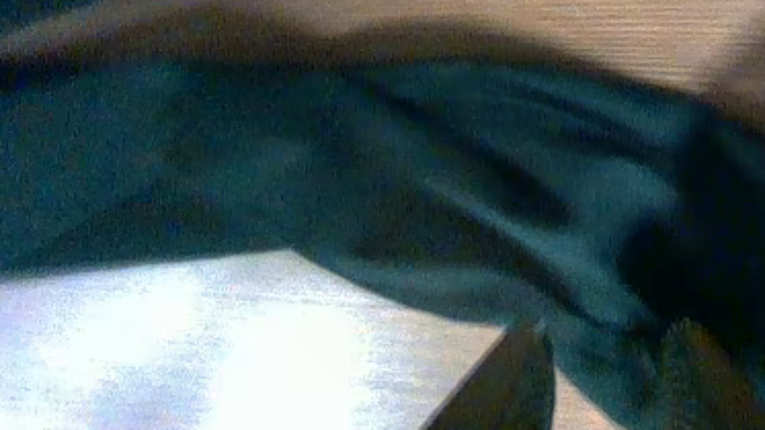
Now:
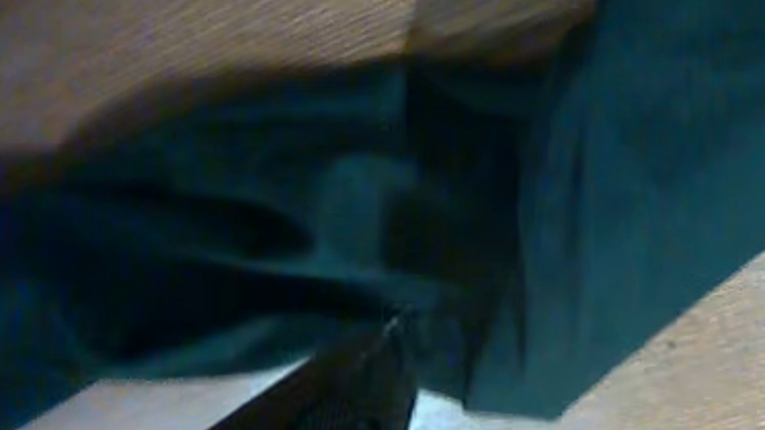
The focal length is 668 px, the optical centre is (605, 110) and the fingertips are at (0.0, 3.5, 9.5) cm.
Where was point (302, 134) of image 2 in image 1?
[581, 122]
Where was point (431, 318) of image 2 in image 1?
[622, 336]
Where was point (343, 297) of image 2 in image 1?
[558, 283]
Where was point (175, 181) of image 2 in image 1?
[448, 114]
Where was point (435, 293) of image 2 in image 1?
[632, 313]
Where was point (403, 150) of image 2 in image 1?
[668, 176]
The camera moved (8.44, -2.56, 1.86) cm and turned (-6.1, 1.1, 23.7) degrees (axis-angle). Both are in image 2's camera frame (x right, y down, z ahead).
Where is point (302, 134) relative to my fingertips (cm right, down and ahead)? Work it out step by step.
Match in image 1: (581, 122)
Lens distortion: small
Corrected for the turn = (581, 122) rotated by (6.1, -1.1, -23.7) degrees = (561, 64)
Parallax in x = 561 - 302 = 259 px
Pixels from centre = 561 - 605 = -44 px
Depth = (focal length * move right - pixels from centre * move ahead) / parallax = (668 * 8.44 - (-44) * 1.86) / 259 = (5637.92 - (-81.84)) / 259 = 5719.76 / 259 = 22.1 cm
Right of the camera = (x - centre x) * depth / focal length = (302 - 605) * 22.1 / 668 = -10.0 cm
Down from the camera = (y - centre y) * depth / focal length = (134 - 110) * 22.1 / 668 = 0.8 cm
From the fingertips = (right, down, depth) - fingertips = (-10.0, 0.8, 22.1) - (0.0, 3.5, 9.5) = (-10.0, -2.7, 12.6) cm
Between the fingers? no
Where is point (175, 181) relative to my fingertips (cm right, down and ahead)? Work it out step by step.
Match in image 1: (448, 114)
Lens distortion: small
Corrected for the turn = (448, 114) rotated by (6.1, -1.1, -23.7) degrees = (435, 110)
Parallax in x = 435 - 175 = 260 px
Pixels from centre = 435 - 605 = -170 px
Depth = (focal length * move right - pixels from centre * move ahead) / parallax = (668 * 8.44 - (-170) * 1.86) / 260 = (5637.92 - (-316.2)) / 260 = 5954.12 / 260 = 22.9 cm
Right of the camera ~ -14.9 cm
Down from the camera ~ 2.5 cm
From the fingertips = (right, down, depth) - fingertips = (-14.9, 2.5, 22.9) - (0.0, 3.5, 9.5) = (-14.9, -1.0, 13.4) cm
Between the fingers? no
